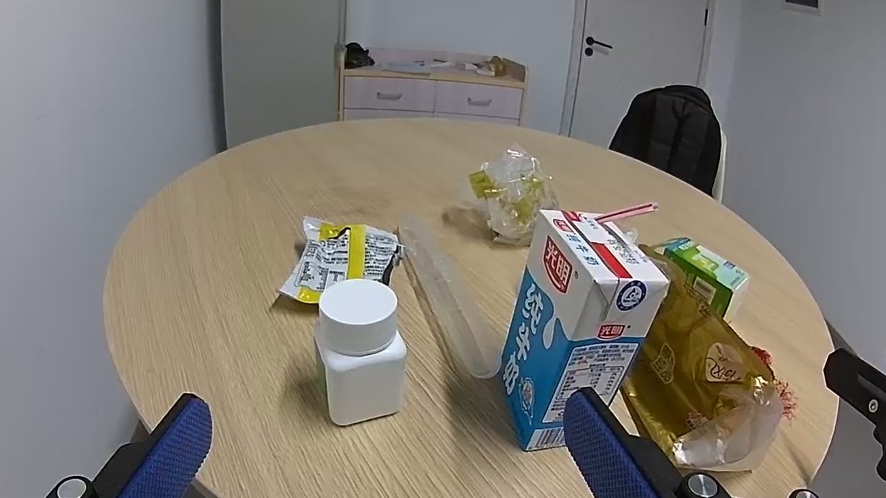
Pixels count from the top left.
(1) For the white pill bottle, is its width over 80 mm?
Solution: no
(2) depth of the black backpack
Report lengths in millimeters.
Solution: 943 mm
